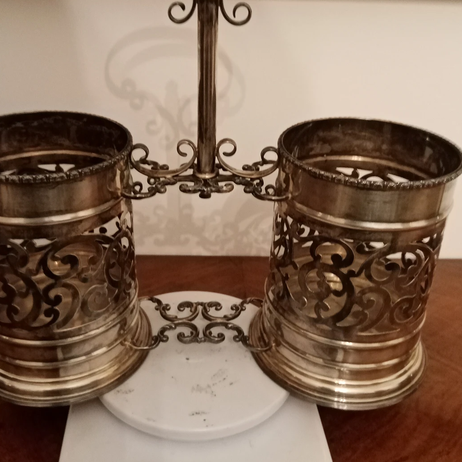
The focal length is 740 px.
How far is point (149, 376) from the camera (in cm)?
51.4
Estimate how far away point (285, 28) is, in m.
0.632
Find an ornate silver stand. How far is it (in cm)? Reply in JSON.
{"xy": [206, 5], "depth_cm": 45.4}
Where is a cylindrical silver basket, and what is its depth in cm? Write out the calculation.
Pixel: (47, 254)
Opposite edges: (31, 115), (65, 403)
Span in the image = √((65 - 31)² + (403 - 115)²) = 290 px
Actual span ≈ 19.2 cm
Depth = focal length · actual span / span in the image = 740 · 19.2 / 290 = 49.0 cm
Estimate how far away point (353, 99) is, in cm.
66.8
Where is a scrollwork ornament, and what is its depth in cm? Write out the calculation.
Pixel: (208, 329)
Opposite edges: (141, 300), (270, 346)
Span in the image = √((270 - 141)² + (346 - 300)²) = 137 px
Actual span ≈ 10.3 cm
Depth = focal length · actual span / span in the image = 740 · 10.3 / 137 = 55.6 cm
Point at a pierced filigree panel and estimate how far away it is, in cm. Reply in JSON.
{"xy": [52, 279], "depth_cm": 46.2}
